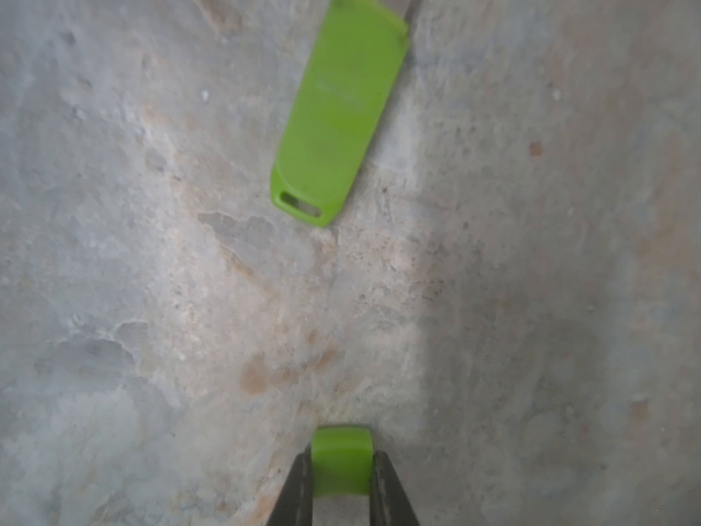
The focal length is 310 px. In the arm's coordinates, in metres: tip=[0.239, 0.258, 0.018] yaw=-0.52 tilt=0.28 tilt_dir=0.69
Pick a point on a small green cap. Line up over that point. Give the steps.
Small green cap: pixel (342, 448)
Where the gripper would land: (342, 465)
Error right in the image ≈ -0.001 m
Error up in the image ≈ 0.010 m
Image right, in the arm's axes = (cos(yaw), sin(yaw)) = (cos(-0.52), sin(-0.52)) = (0.868, -0.497)
Image up, in the arm's axes = (-sin(yaw), cos(yaw)) = (0.497, 0.868)
Move = error right × image right + error up × image up = -0.001 × (0.868, -0.497) + 0.010 × (0.497, 0.868) = (0.004, 0.009) m
Goal = tip + move = (0.239, 0.258) + (0.004, 0.009) = (0.243, 0.267) m
Distance to move = √(0.004² + 0.009²) = 0.010 m
Lined up before the move (within 0.02 m)? 0.010 < 0.02, so yes
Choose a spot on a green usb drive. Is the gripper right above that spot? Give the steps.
Green usb drive: pixel (339, 108)
Where the gripper would land: (342, 465)
Error right in the image ≈ -0.002 m
Error up in the image ≈ 0.092 m
Image right, in the arm's axes = (cos(yaw), sin(yaw)) = (cos(-0.52), sin(-0.52)) = (0.868, -0.497)
Image up, in the arm's axes = (-sin(yaw), cos(yaw)) = (0.497, 0.868)
Move = error right × image right + error up × image up = -0.002 × (0.868, -0.497) + 0.092 × (0.497, 0.868) = (0.044, 0.081) m
Goal = tip + move = (0.239, 0.258) + (0.044, 0.081) = (0.283, 0.339) m
Distance to move = √(0.044² + 0.081²) = 0.092 m
Lined up (within 0.02 m)? 0.092 ≥ 0.02, so no
